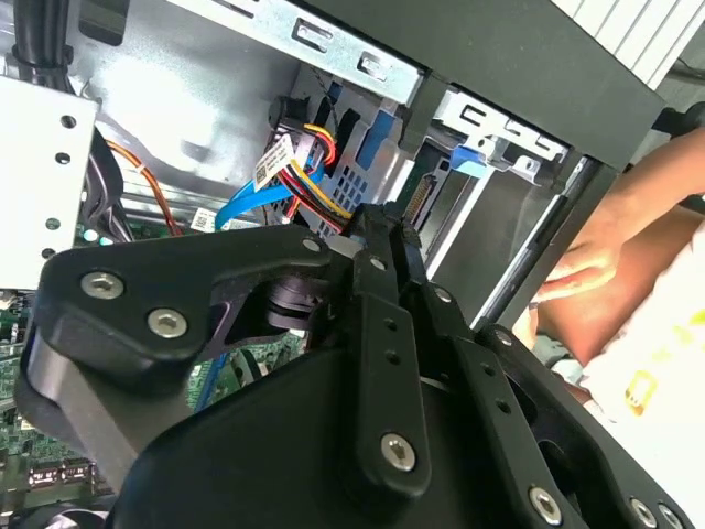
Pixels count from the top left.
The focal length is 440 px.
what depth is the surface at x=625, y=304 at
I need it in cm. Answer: 63.1 centimetres
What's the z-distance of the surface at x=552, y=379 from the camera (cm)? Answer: 10.8 centimetres
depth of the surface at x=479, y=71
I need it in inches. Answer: 5.8 inches
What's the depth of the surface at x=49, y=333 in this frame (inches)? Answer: 2.5 inches
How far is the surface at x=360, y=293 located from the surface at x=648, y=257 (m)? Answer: 0.672 metres
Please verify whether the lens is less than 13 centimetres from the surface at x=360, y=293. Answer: yes
